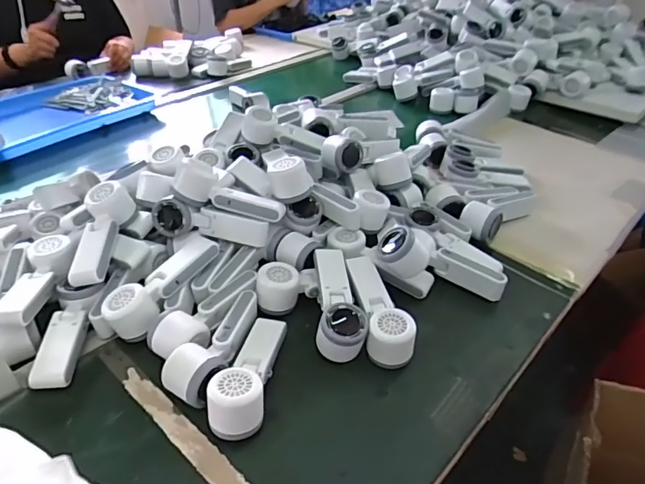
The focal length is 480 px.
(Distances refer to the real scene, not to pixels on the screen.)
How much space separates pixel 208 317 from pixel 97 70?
3.964ft

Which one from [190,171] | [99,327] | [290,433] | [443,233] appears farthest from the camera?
[443,233]

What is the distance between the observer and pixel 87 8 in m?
1.681

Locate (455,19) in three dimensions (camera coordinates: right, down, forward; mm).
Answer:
(390, -651, 1404)

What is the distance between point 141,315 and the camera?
596mm

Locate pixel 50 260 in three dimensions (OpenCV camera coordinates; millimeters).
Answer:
(-371, 25, 655)

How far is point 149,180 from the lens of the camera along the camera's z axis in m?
0.752

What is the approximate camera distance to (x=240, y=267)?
2.240ft

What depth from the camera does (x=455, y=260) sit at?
2.314ft

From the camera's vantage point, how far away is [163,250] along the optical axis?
69.7 cm

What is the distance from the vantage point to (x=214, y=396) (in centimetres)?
49.7

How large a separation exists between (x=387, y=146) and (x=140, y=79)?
98.6 cm

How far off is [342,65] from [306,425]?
1.375 metres

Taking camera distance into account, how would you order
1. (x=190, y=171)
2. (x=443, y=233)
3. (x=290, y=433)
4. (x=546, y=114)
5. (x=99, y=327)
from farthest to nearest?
(x=546, y=114) → (x=443, y=233) → (x=190, y=171) → (x=99, y=327) → (x=290, y=433)

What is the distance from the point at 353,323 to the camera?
586mm

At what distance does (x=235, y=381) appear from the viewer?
20.06 inches

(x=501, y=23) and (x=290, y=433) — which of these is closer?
(x=290, y=433)

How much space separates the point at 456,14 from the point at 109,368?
1338 millimetres

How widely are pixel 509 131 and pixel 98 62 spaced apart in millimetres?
1229

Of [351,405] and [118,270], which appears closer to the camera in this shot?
[351,405]

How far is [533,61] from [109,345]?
113.8 cm

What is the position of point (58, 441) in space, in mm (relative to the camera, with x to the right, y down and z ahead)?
(-278, 210, 505)

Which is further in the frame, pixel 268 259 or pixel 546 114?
pixel 546 114
